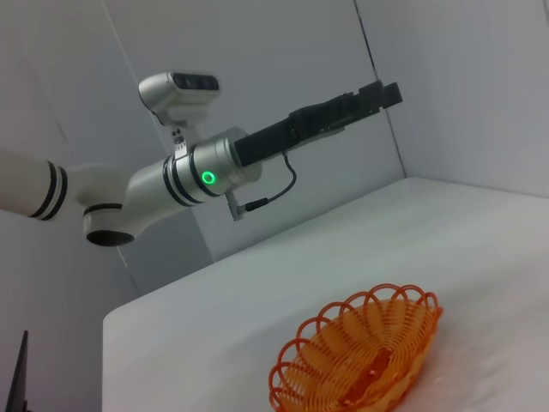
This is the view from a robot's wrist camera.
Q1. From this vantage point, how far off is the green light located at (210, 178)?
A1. 0.509 meters

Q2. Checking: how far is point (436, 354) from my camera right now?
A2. 0.454 meters

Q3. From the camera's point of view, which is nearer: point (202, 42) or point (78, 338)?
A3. point (202, 42)

